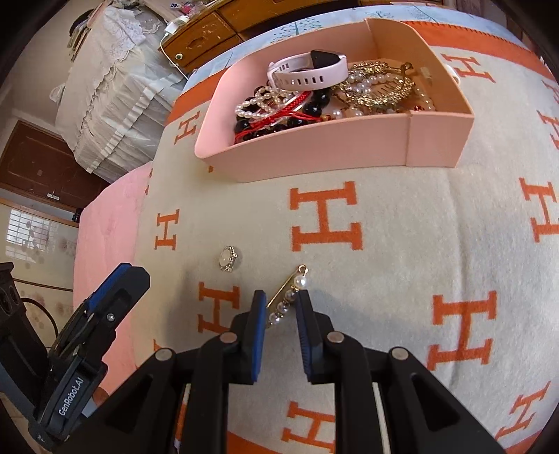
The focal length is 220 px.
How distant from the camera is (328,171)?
0.448 ft

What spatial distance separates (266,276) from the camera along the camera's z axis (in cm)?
14.4

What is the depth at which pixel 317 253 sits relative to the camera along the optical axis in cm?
13.0

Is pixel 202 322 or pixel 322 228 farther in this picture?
pixel 202 322

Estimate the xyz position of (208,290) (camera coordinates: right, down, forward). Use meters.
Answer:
(-0.059, 0.041, 0.166)

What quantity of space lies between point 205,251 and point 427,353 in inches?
7.06

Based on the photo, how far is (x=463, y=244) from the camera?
88 millimetres

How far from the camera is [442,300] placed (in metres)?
0.089

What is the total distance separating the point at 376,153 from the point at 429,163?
0.037 m

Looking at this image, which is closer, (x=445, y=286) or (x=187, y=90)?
(x=445, y=286)

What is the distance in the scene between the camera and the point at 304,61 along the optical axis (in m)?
0.141

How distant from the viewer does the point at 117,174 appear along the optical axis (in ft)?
4.942

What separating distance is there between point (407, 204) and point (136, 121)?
139.7 centimetres

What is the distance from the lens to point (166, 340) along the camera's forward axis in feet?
0.605

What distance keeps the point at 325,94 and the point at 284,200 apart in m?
0.092

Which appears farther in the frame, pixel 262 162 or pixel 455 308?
pixel 262 162

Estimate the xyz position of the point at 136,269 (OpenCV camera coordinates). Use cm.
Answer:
(-9.2, 1.8, 11.3)
